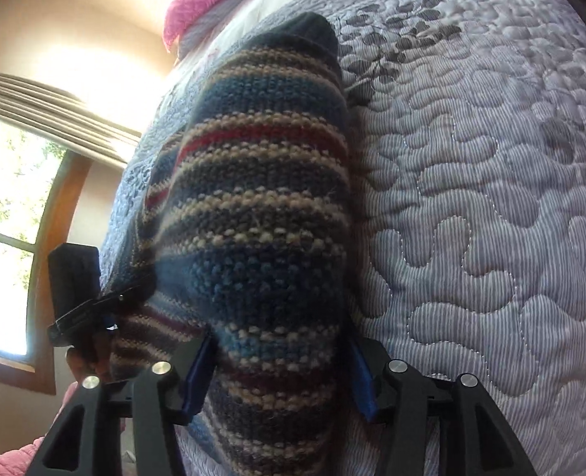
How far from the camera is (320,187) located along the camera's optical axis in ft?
0.318

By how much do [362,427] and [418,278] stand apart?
73mm

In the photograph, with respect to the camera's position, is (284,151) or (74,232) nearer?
(284,151)

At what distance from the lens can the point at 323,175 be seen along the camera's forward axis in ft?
0.324

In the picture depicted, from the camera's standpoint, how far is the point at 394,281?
0.349ft

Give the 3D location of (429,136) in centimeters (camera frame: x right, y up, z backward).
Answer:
(7.1, 5.3, -11.1)

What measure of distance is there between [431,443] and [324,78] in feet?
0.576

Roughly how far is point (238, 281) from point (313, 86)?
9.4cm

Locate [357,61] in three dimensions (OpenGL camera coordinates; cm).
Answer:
(5.3, 14.2, -16.4)

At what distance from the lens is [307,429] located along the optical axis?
0.266 feet

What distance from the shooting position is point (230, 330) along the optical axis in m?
0.086

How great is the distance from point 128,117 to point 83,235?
0.741 meters

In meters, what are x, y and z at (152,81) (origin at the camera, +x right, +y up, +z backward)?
(-1.009, 1.174, -1.403)

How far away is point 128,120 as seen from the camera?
1.162 m

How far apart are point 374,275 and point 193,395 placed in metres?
0.092

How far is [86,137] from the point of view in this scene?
94.9 centimetres

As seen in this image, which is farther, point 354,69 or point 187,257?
point 354,69

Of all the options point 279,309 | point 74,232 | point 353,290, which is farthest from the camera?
point 74,232

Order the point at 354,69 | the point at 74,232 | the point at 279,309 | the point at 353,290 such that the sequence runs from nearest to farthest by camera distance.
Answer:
the point at 279,309
the point at 353,290
the point at 354,69
the point at 74,232

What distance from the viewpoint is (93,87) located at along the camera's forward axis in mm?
1000

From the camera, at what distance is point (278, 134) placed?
0.096 metres

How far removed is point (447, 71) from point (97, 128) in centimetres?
153.2

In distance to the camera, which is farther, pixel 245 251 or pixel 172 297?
pixel 172 297
